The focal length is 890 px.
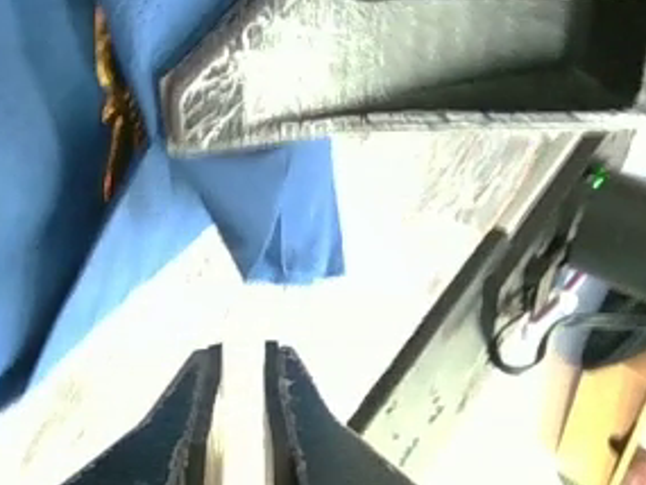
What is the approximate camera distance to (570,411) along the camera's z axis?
88.4 cm

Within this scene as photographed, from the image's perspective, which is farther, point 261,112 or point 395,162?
point 395,162

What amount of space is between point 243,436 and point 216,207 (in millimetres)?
136

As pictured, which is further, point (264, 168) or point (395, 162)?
point (395, 162)

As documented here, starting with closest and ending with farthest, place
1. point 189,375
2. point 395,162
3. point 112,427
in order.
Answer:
point 189,375, point 112,427, point 395,162

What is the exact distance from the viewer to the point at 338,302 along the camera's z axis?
0.982ft

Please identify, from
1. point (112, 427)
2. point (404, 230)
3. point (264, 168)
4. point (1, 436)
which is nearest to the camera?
point (264, 168)

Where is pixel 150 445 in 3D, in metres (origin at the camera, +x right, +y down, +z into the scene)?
(-0.020, 0.023, 0.100)

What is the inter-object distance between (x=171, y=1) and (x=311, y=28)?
0.073ft

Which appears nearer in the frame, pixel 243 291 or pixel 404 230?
pixel 243 291

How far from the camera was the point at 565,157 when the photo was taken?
0.49 metres

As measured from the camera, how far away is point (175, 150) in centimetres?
14.2

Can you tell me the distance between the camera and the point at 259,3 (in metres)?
0.13

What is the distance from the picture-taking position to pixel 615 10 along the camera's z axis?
154mm

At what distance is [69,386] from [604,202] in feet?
1.21

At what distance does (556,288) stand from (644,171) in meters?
0.10

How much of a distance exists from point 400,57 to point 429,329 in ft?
0.88

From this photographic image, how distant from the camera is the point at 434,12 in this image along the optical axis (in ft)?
0.48

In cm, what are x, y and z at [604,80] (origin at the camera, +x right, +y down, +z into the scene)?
(4.9, -2.8, 16.0)

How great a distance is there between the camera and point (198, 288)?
0.22 metres

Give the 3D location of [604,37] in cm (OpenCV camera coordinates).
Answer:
(4.8, -3.5, 15.7)

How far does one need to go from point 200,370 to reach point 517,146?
0.30m

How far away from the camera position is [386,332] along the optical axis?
1.158 feet
